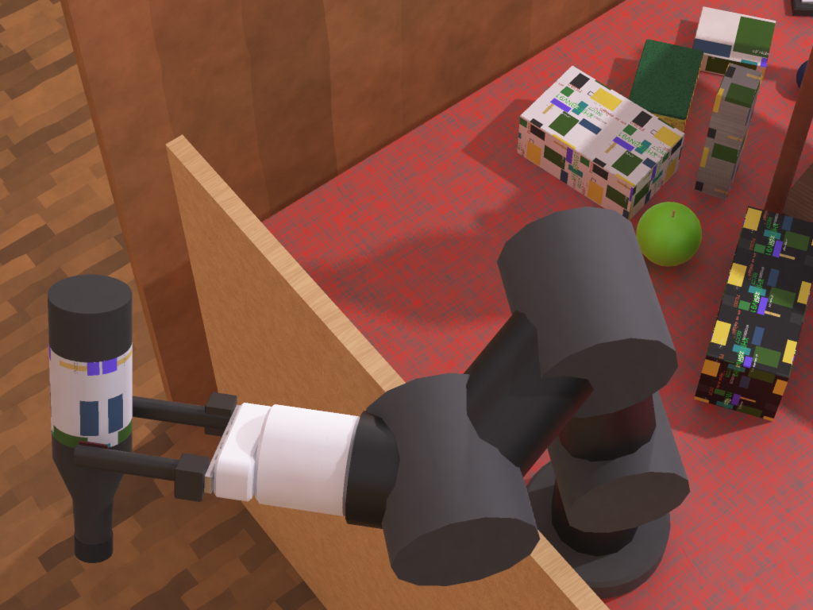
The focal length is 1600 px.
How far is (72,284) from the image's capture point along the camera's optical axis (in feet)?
3.832

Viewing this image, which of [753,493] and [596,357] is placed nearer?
[596,357]

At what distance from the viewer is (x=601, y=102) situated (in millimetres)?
1771

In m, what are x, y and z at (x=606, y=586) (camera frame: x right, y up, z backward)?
(0.186, -0.262, -1.495)

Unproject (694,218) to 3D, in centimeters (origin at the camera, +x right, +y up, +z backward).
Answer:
(30.4, 9.2, -169.7)

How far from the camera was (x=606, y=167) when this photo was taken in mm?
1721

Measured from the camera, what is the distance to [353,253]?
1743mm

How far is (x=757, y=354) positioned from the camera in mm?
1567

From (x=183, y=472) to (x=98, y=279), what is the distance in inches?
6.16

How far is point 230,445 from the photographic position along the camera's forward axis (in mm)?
1178

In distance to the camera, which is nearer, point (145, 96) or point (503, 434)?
point (503, 434)

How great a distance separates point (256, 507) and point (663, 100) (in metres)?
0.797

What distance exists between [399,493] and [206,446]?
3.895 feet

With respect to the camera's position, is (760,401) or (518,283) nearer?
(518,283)

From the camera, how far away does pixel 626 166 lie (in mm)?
1721

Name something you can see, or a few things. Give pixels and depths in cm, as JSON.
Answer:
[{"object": "bottle", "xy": [90, 396], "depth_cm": 116.5}]

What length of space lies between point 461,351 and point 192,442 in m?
0.740

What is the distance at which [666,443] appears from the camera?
53.71 inches
